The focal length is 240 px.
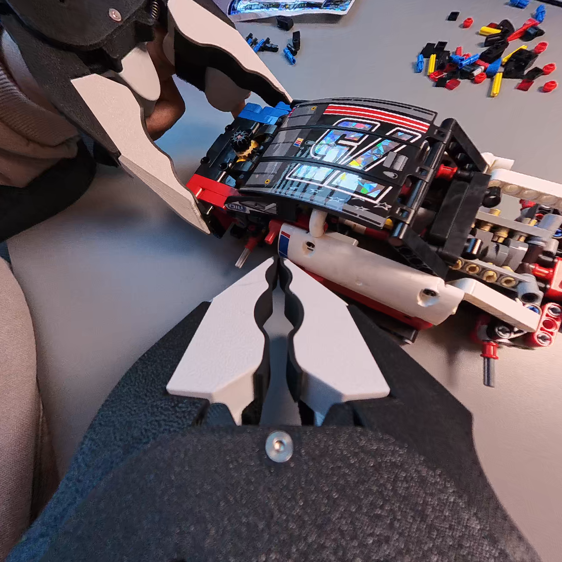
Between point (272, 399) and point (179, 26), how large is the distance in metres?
0.239

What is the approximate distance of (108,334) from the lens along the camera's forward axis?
191mm

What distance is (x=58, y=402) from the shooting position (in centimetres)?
17.9

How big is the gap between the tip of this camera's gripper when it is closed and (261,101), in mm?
200

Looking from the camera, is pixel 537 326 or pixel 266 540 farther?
pixel 537 326

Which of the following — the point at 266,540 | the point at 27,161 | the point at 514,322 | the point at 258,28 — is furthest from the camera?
the point at 258,28

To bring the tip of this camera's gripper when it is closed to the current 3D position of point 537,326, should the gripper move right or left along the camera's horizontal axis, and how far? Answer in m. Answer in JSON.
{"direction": "right", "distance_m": 0.125}

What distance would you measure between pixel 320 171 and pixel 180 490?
125 mm

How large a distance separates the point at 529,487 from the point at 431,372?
6.3 centimetres

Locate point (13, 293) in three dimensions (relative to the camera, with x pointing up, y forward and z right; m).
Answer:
(-0.011, 0.209, -0.237)

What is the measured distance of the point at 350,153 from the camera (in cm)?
11.7

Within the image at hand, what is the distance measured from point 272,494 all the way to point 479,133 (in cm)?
26.4

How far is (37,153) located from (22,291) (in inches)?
4.98

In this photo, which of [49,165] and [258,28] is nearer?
[49,165]

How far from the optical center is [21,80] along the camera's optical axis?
0.531ft

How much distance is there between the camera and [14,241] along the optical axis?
0.248 m

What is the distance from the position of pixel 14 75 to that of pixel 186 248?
156 mm

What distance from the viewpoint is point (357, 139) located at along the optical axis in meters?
0.119

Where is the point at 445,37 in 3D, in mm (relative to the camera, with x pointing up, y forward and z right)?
(234, 226, 158)

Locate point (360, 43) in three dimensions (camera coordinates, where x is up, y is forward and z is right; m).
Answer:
(0.249, 0.247, 0.083)

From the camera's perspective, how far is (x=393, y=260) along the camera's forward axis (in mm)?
119

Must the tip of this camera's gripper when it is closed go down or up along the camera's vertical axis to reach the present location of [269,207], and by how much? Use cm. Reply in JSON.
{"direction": "up", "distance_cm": 2.6}

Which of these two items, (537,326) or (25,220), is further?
(25,220)

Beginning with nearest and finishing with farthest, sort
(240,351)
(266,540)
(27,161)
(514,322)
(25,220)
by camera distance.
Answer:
(266,540) < (240,351) < (514,322) < (27,161) < (25,220)

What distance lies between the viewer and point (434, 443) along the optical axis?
0.054 metres

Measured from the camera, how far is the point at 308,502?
0.042m

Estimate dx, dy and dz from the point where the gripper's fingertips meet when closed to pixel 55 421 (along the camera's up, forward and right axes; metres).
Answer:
(-0.119, 0.022, -0.167)
